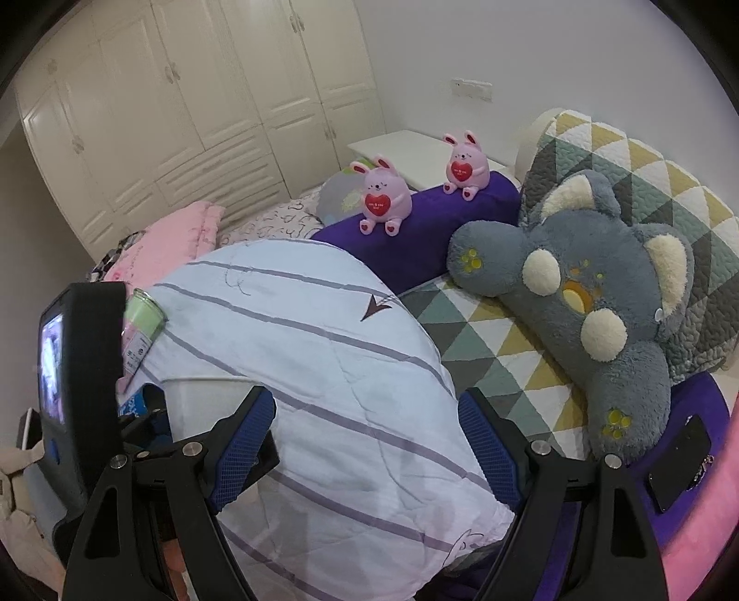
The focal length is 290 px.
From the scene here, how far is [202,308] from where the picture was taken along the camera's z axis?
0.325 m

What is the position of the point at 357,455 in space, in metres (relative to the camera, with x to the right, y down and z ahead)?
(-0.005, 0.095, 0.182)

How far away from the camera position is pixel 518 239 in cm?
53.2

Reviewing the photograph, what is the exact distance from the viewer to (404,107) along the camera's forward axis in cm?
131.3

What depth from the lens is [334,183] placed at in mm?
1130

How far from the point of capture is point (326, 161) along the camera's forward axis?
170.5cm

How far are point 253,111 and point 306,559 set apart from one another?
193.4cm

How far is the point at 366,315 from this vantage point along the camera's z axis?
0.857 feet

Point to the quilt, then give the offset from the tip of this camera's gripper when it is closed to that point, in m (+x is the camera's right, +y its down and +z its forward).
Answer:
(323, 360), offset (-0.036, 0.000, 0.110)

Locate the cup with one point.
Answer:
(203, 407)

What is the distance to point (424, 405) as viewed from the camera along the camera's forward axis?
0.662 ft

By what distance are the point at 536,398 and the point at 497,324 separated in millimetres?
194

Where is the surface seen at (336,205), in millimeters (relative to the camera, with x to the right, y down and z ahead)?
(-107, -439, 1052)

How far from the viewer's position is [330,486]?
0.556 ft

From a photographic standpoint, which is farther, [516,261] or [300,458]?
[516,261]

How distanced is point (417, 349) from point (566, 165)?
2.011 ft

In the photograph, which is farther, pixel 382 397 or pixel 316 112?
pixel 316 112

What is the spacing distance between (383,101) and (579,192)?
161.5 centimetres
